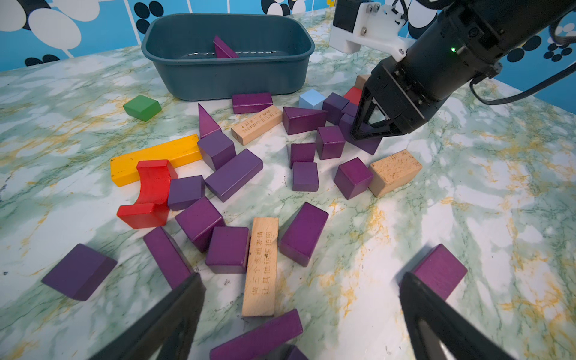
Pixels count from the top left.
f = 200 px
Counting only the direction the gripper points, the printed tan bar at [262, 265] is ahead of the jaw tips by 57 mm.
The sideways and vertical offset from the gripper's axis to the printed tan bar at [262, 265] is 31 mm to the left and 60 mm down.
